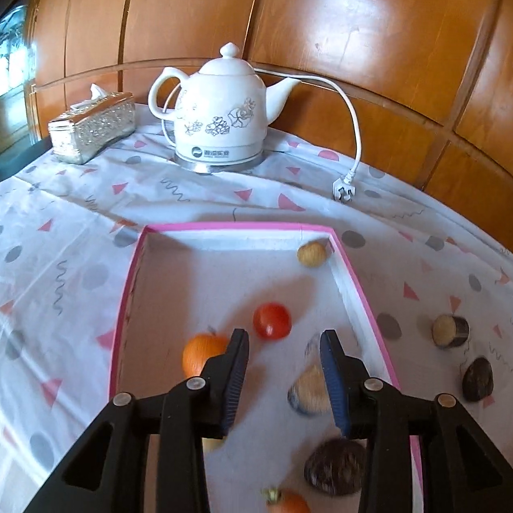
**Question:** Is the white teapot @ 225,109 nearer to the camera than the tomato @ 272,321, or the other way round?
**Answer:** tomato

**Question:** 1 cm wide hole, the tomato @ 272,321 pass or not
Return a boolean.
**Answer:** False

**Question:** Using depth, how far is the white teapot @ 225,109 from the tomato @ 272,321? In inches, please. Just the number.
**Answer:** 11.0

